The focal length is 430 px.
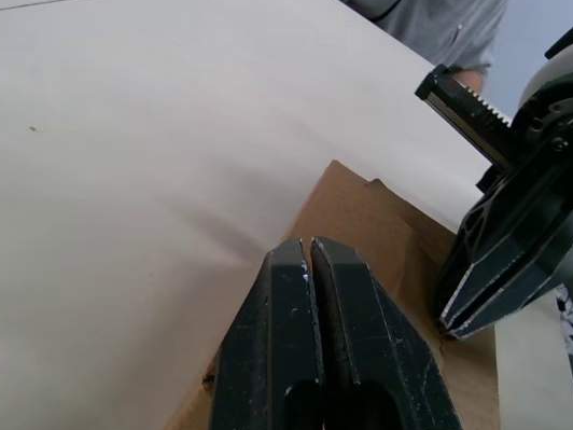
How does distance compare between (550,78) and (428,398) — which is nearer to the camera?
(428,398)

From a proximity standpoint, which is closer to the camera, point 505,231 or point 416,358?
point 416,358

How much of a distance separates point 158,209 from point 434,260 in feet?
0.373

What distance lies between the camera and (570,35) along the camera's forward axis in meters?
0.172

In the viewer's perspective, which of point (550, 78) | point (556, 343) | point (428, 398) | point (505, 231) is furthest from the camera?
point (556, 343)

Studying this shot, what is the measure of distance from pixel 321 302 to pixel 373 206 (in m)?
0.082

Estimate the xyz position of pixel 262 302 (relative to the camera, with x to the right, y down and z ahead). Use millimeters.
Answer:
(-4, 14, 70)

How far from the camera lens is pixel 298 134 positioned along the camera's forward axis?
28.1cm

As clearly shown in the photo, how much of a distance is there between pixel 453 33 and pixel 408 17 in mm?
118

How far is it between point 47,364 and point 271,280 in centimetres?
8.6

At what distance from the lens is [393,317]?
68mm

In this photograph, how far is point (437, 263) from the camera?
141mm

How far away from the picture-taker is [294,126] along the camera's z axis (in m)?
0.286

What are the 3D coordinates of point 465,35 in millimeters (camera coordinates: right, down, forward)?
(386, -388, 929)

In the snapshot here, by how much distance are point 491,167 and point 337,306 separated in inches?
5.05

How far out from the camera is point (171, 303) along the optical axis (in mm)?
152

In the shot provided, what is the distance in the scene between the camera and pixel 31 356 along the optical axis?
118mm

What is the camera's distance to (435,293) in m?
0.124

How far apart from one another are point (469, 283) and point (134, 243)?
120 millimetres

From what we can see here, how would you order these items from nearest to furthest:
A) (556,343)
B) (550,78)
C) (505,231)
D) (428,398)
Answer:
(428,398)
(505,231)
(550,78)
(556,343)

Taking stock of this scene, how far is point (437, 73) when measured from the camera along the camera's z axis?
164 mm

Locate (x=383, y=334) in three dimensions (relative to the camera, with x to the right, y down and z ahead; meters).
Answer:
(0.014, 0.018, 0.063)

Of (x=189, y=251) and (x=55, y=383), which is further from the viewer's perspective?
(x=189, y=251)
